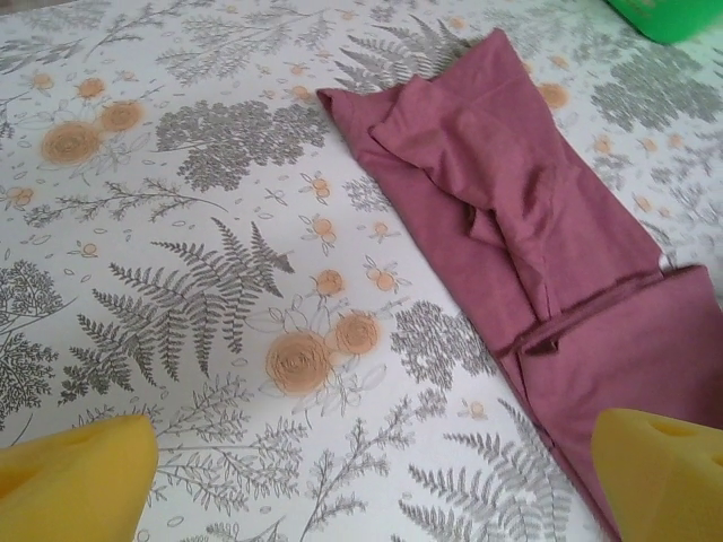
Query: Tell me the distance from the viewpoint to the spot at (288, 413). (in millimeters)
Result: 263 mm or so.
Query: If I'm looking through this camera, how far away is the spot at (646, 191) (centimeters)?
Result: Maybe 37.0 cm.
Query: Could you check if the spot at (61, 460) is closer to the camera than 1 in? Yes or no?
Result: no
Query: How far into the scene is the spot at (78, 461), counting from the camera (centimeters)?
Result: Roughly 7.2 cm.
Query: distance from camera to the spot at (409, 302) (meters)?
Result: Its depth is about 0.303 m.
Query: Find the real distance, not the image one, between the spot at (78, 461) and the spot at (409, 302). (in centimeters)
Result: About 24.4 cm.
